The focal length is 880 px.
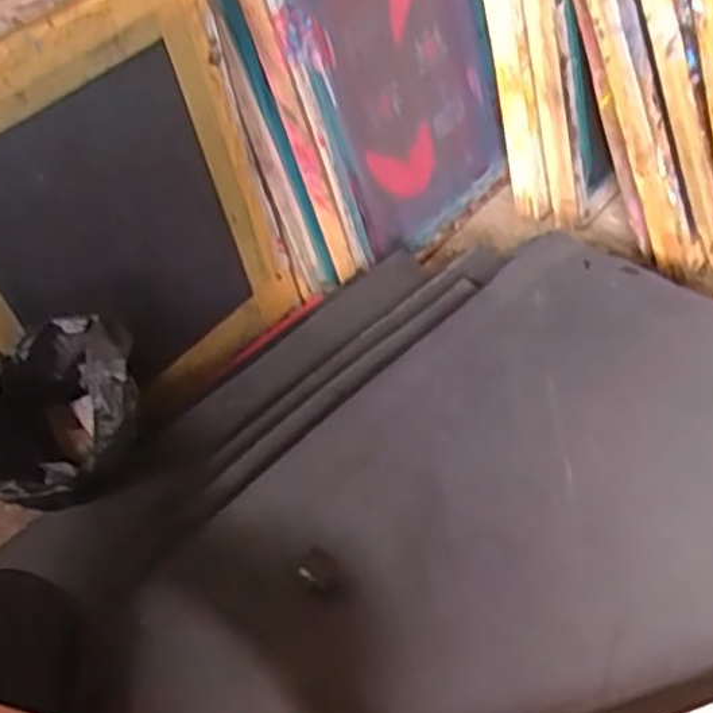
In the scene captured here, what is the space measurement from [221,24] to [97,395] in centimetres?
39.5

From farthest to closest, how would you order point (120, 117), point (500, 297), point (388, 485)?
point (500, 297) > point (120, 117) > point (388, 485)

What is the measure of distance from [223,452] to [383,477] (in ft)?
0.54

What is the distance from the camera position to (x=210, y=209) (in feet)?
2.90

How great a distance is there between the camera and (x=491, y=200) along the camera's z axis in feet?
3.91

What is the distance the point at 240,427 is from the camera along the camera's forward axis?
2.687 ft

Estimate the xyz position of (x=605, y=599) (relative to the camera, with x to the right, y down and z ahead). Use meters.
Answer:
(0.187, 0.181, 0.651)

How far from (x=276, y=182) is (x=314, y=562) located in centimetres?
44.8

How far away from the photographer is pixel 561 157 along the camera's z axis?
108.1cm

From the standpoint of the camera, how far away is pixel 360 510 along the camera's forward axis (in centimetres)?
69.9

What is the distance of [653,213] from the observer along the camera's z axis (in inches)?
39.90

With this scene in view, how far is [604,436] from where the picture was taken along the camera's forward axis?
749 millimetres

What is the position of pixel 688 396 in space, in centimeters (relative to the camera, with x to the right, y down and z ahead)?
(29.1, 3.5, 76.4)

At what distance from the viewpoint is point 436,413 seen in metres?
0.77

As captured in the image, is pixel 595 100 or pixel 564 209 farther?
pixel 564 209

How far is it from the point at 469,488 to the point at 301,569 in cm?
15.2

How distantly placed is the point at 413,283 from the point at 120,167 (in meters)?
0.32

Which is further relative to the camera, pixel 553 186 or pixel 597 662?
pixel 553 186

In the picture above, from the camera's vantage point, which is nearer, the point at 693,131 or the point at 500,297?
the point at 500,297

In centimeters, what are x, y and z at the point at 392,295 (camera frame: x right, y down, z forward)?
(3.9, -6.4, 92.9)

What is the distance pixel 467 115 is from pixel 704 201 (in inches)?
12.10

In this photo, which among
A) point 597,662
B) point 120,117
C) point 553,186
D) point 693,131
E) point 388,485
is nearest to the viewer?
point 597,662

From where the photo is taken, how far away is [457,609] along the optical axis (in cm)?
65.4
